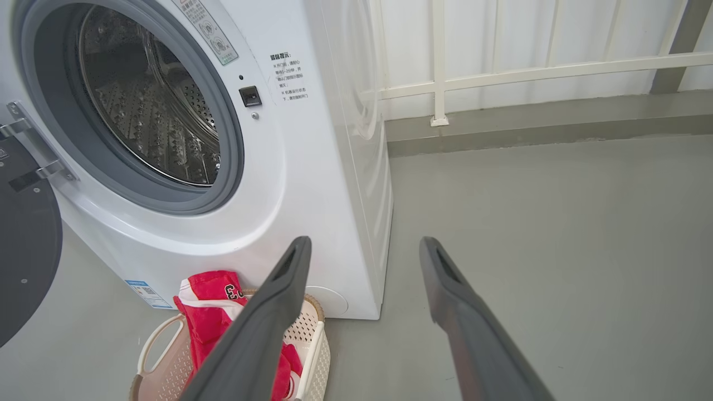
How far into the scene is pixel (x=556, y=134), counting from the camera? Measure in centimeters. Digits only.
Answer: 104.4
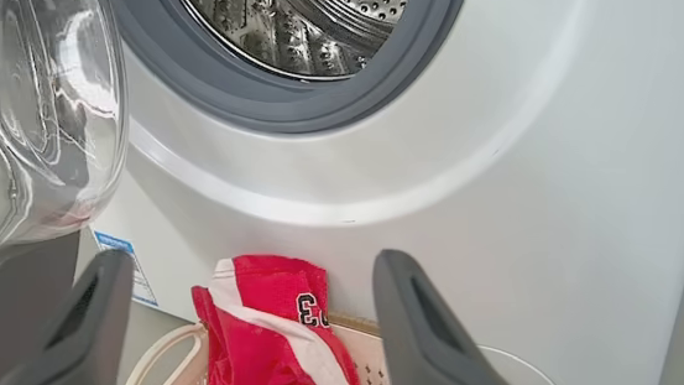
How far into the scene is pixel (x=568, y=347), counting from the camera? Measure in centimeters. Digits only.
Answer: 49.4
